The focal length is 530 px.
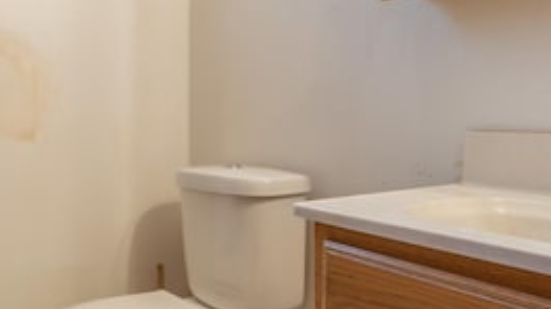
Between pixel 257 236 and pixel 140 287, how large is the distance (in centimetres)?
59

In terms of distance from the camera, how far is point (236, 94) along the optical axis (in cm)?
161

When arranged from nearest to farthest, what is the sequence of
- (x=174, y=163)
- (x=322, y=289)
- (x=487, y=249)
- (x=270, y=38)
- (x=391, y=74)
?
(x=487, y=249) < (x=322, y=289) < (x=391, y=74) < (x=270, y=38) < (x=174, y=163)

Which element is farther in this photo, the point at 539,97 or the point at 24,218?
the point at 24,218

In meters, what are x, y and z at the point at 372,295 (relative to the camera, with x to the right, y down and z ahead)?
(0.11, 0.18, 0.77)

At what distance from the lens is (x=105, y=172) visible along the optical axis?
5.20 feet

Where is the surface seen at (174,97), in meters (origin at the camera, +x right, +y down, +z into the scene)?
(-0.34, -0.19, 1.74)

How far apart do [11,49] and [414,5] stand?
1011 mm

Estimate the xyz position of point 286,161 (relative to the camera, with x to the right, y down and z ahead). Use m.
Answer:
(0.02, 0.02, 1.48)

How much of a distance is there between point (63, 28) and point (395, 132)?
0.93 m

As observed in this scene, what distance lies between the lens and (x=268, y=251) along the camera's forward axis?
1341 millimetres

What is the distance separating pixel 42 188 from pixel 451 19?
1112 mm

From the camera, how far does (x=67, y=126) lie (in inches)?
58.2

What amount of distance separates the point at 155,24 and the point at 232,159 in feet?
1.66

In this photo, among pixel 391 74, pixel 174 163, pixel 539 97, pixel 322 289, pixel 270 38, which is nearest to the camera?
pixel 322 289

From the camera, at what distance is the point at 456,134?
46.3 inches

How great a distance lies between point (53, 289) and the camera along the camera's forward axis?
4.91 ft

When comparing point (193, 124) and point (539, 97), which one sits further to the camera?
point (193, 124)

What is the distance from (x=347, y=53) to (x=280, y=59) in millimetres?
212

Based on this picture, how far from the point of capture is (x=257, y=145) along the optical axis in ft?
5.09

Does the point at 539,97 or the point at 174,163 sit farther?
the point at 174,163

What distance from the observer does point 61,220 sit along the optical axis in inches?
58.9

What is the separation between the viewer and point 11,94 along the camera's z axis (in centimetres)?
134
